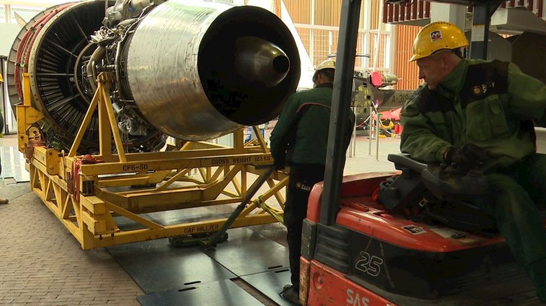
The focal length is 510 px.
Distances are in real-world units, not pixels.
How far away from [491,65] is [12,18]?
1435 centimetres

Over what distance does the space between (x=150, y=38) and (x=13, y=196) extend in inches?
179

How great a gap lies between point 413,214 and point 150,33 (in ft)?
8.76

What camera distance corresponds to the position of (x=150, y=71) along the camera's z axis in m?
3.99

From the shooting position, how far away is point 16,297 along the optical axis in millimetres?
3764

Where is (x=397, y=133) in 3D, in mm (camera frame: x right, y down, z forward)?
(4118, -637, 16871)

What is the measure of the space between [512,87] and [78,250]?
4177 mm

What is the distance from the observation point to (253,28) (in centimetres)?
402

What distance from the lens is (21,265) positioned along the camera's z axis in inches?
175

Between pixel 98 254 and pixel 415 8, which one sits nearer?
pixel 98 254

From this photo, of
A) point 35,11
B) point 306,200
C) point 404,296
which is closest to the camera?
point 404,296

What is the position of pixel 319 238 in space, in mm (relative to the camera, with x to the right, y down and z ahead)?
(227, 423, 2511)

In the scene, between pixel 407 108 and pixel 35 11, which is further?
pixel 35 11

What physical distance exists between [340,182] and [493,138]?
69 centimetres

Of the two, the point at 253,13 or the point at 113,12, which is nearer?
the point at 253,13

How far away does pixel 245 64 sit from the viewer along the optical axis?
377 centimetres

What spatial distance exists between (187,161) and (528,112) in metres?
3.03

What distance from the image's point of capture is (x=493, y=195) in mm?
1984

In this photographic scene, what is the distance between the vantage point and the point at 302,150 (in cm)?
359

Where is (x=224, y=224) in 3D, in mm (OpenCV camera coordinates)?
(-456, 670, 4793)

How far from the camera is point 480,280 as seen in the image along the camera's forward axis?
2202 mm

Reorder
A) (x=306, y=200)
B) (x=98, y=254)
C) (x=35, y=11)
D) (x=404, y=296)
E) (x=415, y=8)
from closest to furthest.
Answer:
(x=404, y=296)
(x=306, y=200)
(x=98, y=254)
(x=415, y=8)
(x=35, y=11)

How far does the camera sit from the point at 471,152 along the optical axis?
1864 mm
